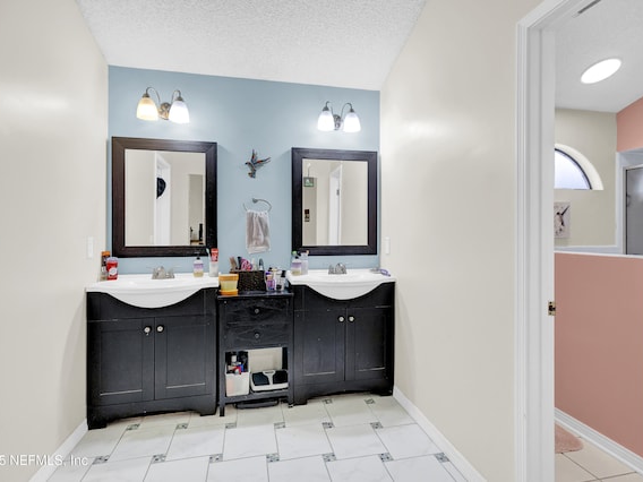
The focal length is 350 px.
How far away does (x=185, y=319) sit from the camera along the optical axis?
237cm

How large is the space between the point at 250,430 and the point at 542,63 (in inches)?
97.6

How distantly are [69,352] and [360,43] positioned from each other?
8.88 feet

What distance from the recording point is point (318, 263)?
119 inches

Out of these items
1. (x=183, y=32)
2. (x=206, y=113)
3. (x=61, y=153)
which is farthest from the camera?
(x=206, y=113)

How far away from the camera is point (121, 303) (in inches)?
89.8

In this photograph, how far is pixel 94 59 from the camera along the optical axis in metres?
2.38

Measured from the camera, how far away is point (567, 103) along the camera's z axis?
120 inches

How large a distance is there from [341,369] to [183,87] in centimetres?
248

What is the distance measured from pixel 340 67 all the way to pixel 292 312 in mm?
1918

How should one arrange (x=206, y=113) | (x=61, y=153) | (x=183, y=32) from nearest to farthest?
(x=61, y=153), (x=183, y=32), (x=206, y=113)

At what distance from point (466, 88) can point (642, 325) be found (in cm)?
152

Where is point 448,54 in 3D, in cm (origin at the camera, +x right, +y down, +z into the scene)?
(71, -104, 197)

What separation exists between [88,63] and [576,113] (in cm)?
389

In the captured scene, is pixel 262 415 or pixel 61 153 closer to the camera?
pixel 61 153

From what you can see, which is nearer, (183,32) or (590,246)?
(183,32)

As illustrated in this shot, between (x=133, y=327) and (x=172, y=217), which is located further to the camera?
(x=172, y=217)

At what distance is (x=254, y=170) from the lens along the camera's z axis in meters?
2.88

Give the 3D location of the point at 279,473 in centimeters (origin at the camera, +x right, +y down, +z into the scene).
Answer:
(-22, 120, 183)

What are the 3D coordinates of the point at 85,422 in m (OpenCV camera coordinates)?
(-1.48, 1.14, 2.24)

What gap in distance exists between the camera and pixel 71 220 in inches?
82.2

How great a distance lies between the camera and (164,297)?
2.27 m

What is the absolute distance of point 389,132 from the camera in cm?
284
